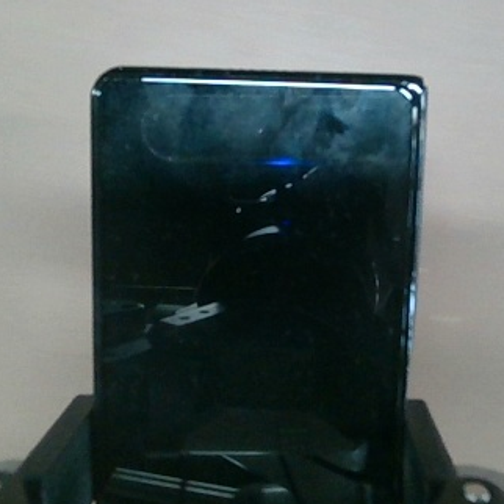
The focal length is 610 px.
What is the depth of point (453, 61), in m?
0.237
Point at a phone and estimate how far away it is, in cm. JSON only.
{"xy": [257, 191], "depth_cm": 12.6}
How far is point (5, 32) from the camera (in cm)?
23.9
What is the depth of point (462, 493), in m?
0.109
